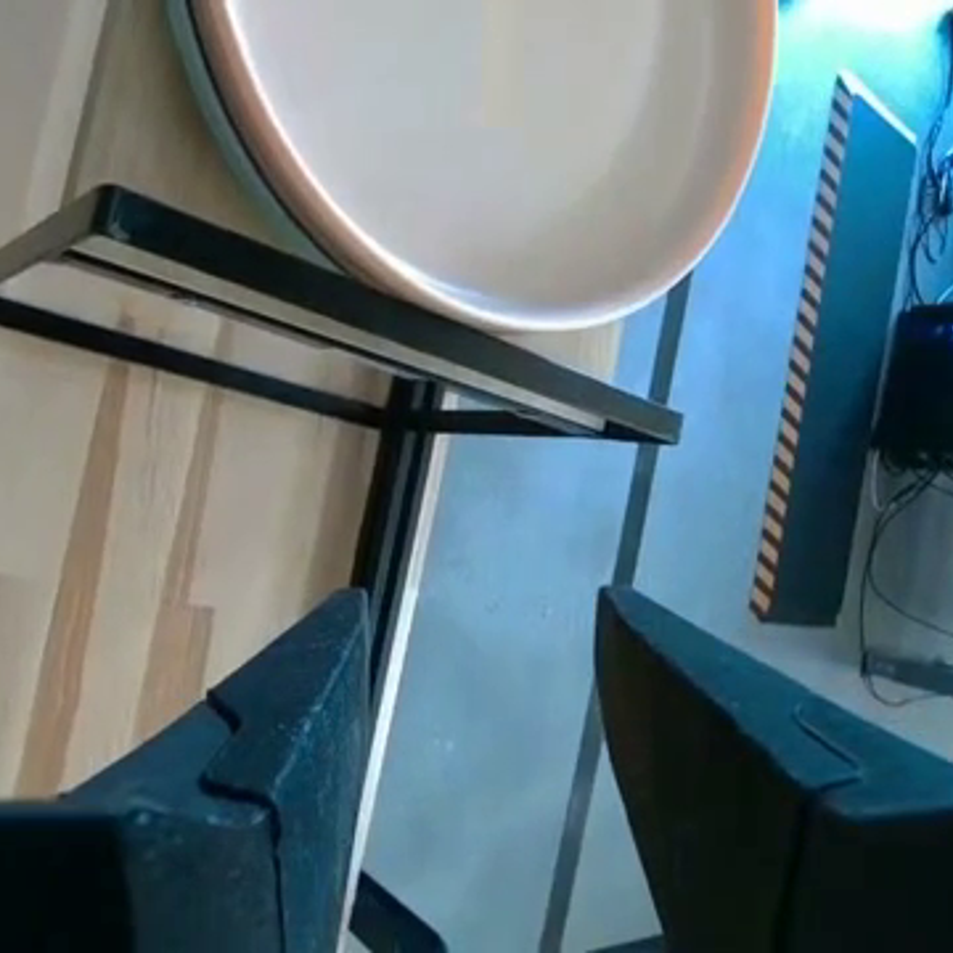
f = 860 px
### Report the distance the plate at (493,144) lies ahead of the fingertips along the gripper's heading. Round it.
0.16 metres

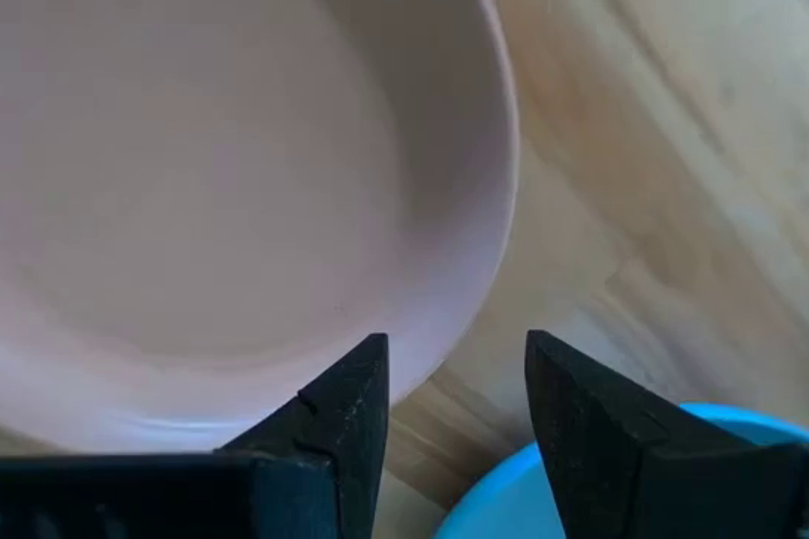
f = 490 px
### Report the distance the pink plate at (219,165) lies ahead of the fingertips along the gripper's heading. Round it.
0.06 metres

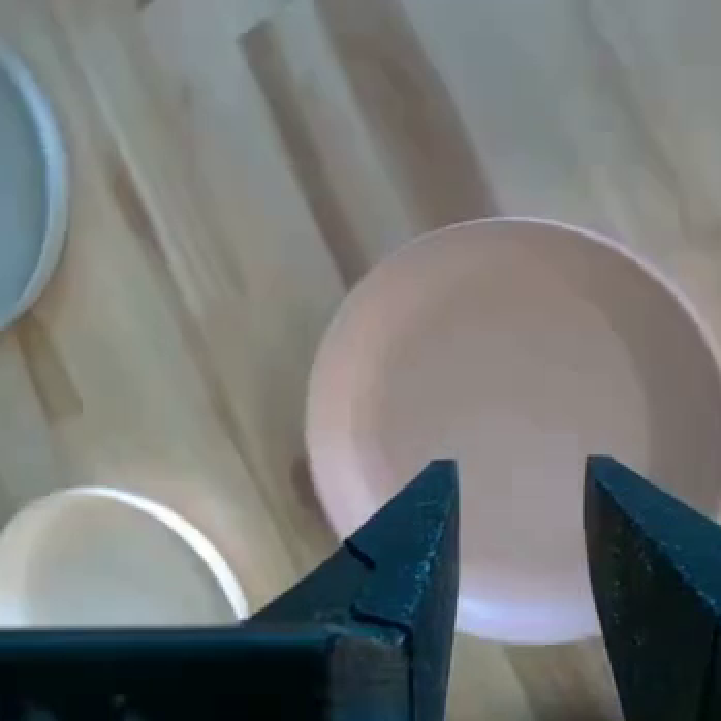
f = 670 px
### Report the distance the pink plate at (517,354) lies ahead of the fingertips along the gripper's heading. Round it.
0.21 metres

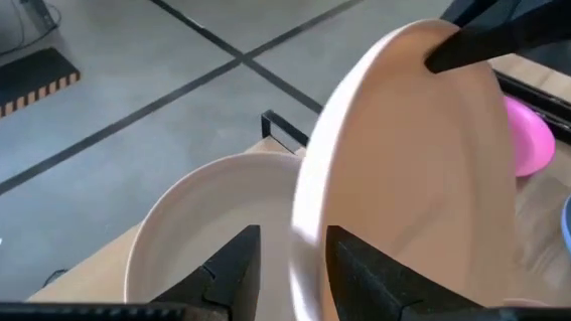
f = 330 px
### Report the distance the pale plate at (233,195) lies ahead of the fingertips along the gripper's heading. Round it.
0.14 metres

